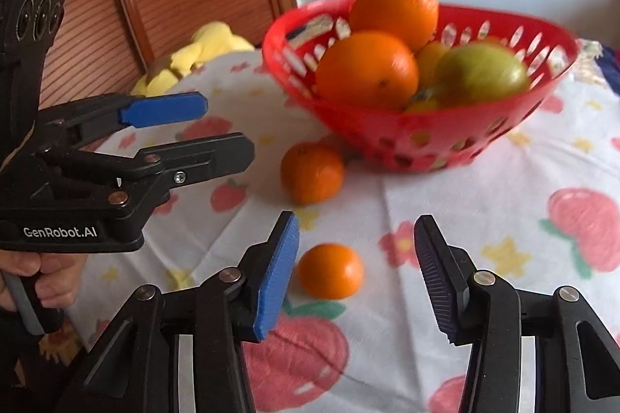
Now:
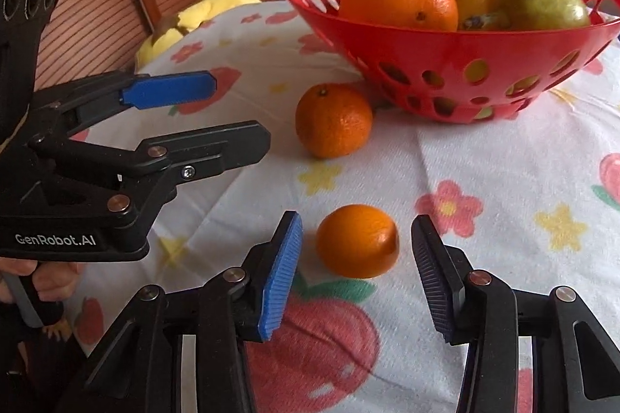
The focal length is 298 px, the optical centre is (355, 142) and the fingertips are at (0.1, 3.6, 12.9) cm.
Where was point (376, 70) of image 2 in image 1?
[344, 136]
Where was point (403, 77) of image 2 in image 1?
[366, 142]
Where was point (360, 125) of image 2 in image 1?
[333, 178]
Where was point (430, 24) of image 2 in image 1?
[390, 92]
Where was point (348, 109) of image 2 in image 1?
[323, 165]
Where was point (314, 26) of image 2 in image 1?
[292, 96]
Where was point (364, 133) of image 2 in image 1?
[336, 184]
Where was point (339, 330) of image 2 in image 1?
[317, 340]
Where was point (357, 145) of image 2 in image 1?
[331, 194]
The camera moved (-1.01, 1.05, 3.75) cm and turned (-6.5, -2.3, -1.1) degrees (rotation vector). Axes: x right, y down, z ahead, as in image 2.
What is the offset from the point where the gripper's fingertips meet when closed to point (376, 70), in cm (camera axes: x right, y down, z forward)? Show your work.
Match in image 1: (344, 136)
Lens distortion: small
With the camera's turn undone = (344, 136) rotated by (6.5, 2.3, 1.1) degrees = (356, 102)
Disparity in y = 102 - 70 = 32 px
Pixels from centre = 102 - 142 = -40 px
Depth = (focal length · move down - pixels from centre · move ahead) / disparity = (298 · 1.05 - (-40) · 3.75) / 32 = (312.9 - (-150)) / 32 = 462.9 / 32 = 14.5 cm
Right of the camera = (x - centre x) · depth / focal length = (376 - 355) · 14.5 / 298 = 1.0 cm
Down from the camera = (y - centre y) · depth / focal length = (70 - 142) · 14.5 / 298 = -3.5 cm
Offset = (right, down, depth) - fingertips = (1.0, -3.5, 14.5) - (0.1, 3.6, 12.9) = (0.9, -7.1, 1.6) cm
Would the fingertips close on that exact spot? no
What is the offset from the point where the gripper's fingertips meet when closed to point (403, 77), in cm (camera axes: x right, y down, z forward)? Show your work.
Match in image 1: (366, 142)
Lens distortion: small
With the camera's turn undone = (366, 142) rotated by (6.5, 2.3, 1.1) degrees = (378, 108)
Disparity in y = 108 - 77 = 31 px
Pixels from centre = 108 - 142 = -34 px
Depth = (focal length · move down - pixels from centre · move ahead) / disparity = (298 · 1.05 - (-34) · 3.75) / 31 = (312.9 - (-127.5)) / 31 = 440.4 / 31 = 14.2 cm
Right of the camera = (x - centre x) · depth / focal length = (403 - 355) · 14.2 / 298 = 2.3 cm
Down from the camera = (y - centre y) · depth / focal length = (77 - 142) · 14.2 / 298 = -3.1 cm
Offset = (right, down, depth) - fingertips = (2.3, -3.1, 14.2) - (0.1, 3.6, 12.9) = (2.2, -6.7, 1.3) cm
Would the fingertips close on that exact spot? no
